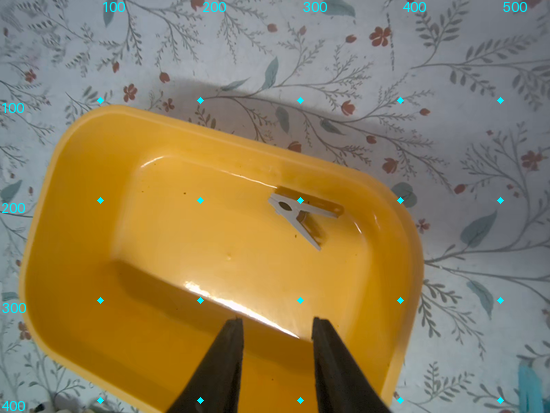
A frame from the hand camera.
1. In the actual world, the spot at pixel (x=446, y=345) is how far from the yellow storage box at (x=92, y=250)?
About 11.6 inches, straight-line.
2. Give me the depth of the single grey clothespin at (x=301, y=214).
The camera is 7.6 inches from the single grey clothespin at (x=301, y=214).
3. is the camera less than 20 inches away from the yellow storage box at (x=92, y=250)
yes
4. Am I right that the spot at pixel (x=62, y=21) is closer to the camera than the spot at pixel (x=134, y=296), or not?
no
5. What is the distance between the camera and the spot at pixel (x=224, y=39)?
The spot at pixel (x=224, y=39) sits about 8.5 inches away.
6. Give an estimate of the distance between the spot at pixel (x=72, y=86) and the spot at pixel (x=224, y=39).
That's roughly 6.8 inches.
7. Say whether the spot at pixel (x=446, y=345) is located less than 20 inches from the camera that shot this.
yes
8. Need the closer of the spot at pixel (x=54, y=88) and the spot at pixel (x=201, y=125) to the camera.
Looks like the spot at pixel (x=201, y=125).
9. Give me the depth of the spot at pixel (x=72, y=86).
The camera is 9.6 inches from the spot at pixel (x=72, y=86).
